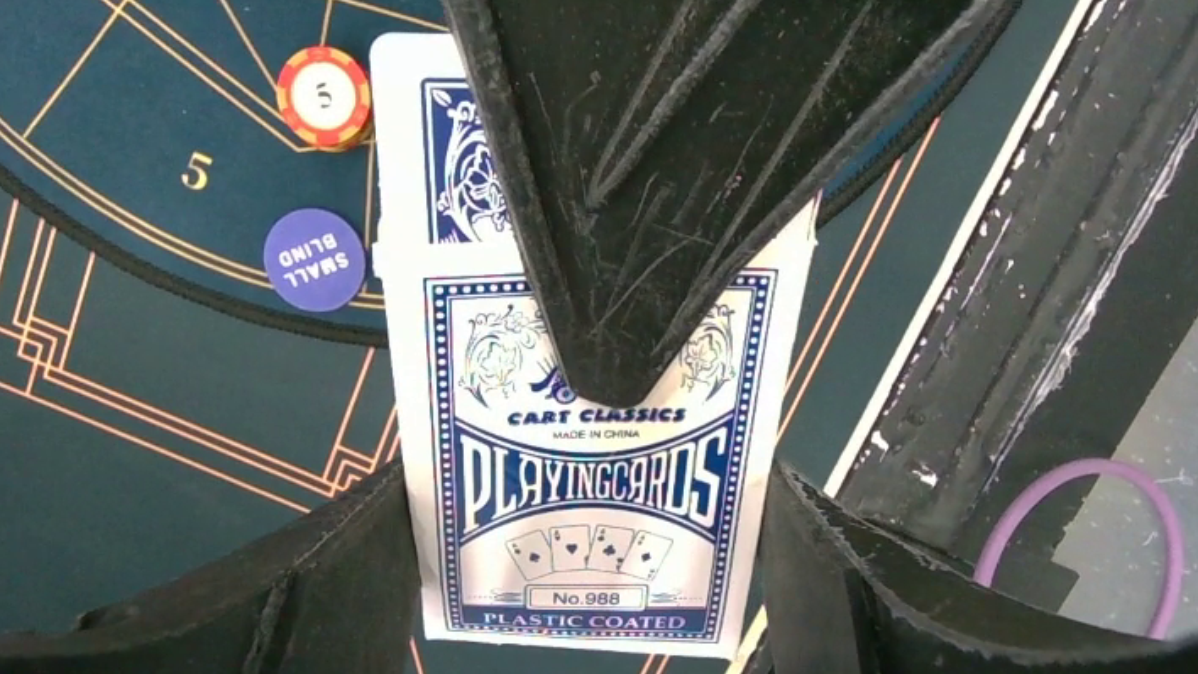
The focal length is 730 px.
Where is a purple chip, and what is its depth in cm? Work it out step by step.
Location: (312, 241)
Opposite edges: (314, 209), (314, 310)
Apparent size = 310 - 209 = 101 px
Physical size ≈ 4.7 cm
Distance from the camera = focal length · physical size / apparent size = 730 · 4.7 / 101 = 34.0 cm
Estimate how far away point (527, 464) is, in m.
0.12
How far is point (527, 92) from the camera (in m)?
0.08
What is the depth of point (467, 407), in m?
0.12
